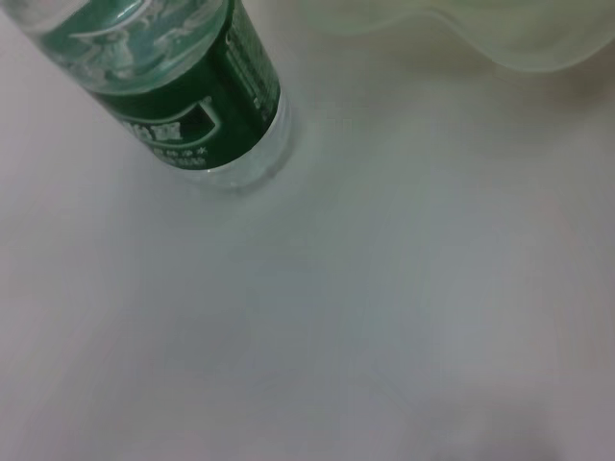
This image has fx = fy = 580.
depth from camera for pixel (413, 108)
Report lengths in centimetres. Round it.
I'd say 24 cm.
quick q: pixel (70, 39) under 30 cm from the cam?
Yes.
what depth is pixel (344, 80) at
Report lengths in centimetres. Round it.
26 cm or so.
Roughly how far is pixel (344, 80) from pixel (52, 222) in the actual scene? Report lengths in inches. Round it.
6 in or so.
